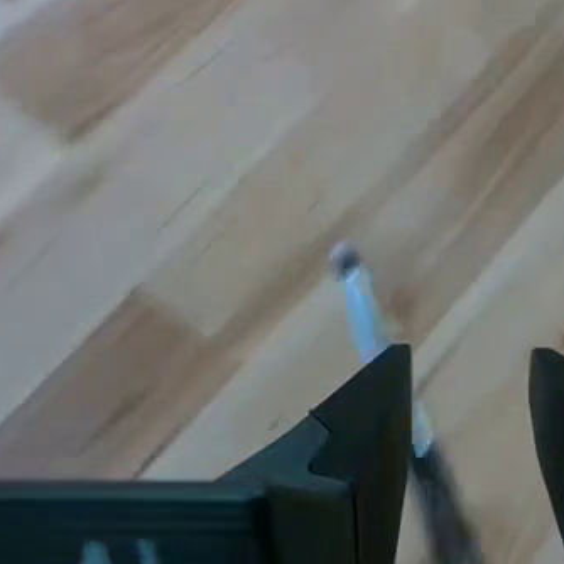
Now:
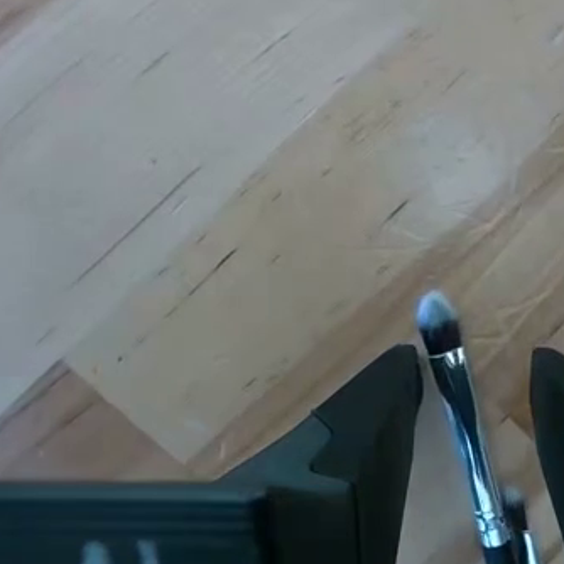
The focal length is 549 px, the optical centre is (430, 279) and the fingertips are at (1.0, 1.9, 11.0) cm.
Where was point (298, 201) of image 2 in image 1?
[267, 192]
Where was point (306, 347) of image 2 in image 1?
[276, 271]
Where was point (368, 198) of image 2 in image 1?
[305, 190]
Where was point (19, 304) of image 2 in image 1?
[115, 257]
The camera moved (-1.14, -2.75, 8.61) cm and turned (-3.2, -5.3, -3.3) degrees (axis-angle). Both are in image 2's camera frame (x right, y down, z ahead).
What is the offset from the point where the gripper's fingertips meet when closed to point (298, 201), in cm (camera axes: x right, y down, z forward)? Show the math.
In image 1: (267, 192)
Lens distortion: small
With the camera's turn undone = (267, 192) rotated by (3.2, 5.3, 3.3) degrees = (326, 155)
Shift in y = 155 − 201 = -46 px
Pixels from centre = 155 − 279 = -124 px
Depth = (focal length × move down − pixels from centre × move ahead) ÷ shift = (549 × (-2.75) − (-124) × 8.61) ÷ (-46) = (-1509.75 − (-1067.64)) ÷ (-46) = -442.11 ÷ (-46) = 9.6 cm
Right of the camera = (x − centre x) × depth ÷ focal length = (298 − 430) × 9.6 ÷ 549 = -2.3 cm
Down from the camera = (y − centre y) × depth ÷ focal length = (201 − 279) × 9.6 ÷ 549 = -1.4 cm
Offset = (right, down, depth) − fingertips = (-2.3, -1.4, 9.6) − (1.0, 1.9, 11.0) = (-3.3, -3.3, -1.4) cm
Between the fingers? no
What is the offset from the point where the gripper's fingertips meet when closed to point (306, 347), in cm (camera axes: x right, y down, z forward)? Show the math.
In image 1: (276, 271)
Lens distortion: small
With the camera's turn undone = (276, 271) rotated by (3.2, 5.3, 3.3) degrees = (331, 234)
Shift in y = 234 − 347 = -113 px
Pixels from centre = 234 − 279 = -45 px
Depth = (focal length × move down − pixels from centre × move ahead) ÷ shift = (549 × (-2.75) − (-45) × 8.61) ÷ (-113) = (-1509.75 − (-387.45)) ÷ (-113) = -1122.3 ÷ (-113) = 9.9 cm
Right of the camera = (x − centre x) × depth ÷ focal length = (306 − 430) × 9.9 ÷ 549 = -2.2 cm
Down from the camera = (y − centre y) × depth ÷ focal length = (347 − 279) × 9.9 ÷ 549 = 1.2 cm
Offset = (right, down, depth) − fingertips = (-2.2, 1.2, 9.9) − (1.0, 1.9, 11.0) = (-3.2, -0.7, -1.1) cm
Between the fingers? maybe
